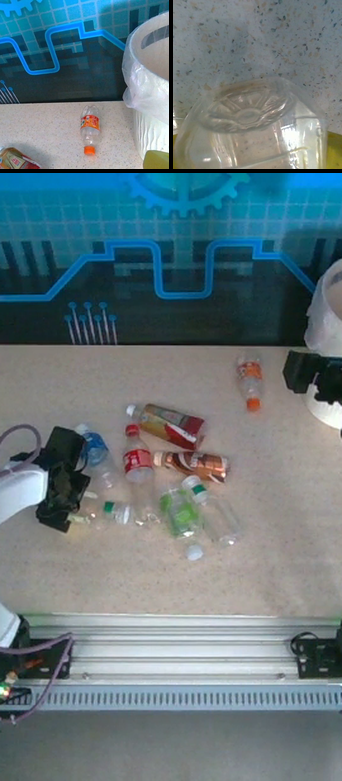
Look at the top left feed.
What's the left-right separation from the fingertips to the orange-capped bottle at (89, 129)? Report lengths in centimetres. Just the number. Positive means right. +7.9
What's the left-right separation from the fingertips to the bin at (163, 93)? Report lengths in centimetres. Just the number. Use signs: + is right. +12.8
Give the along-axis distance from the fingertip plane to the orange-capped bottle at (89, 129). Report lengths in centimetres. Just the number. 31.1
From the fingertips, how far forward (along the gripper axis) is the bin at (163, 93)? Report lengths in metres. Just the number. 0.117
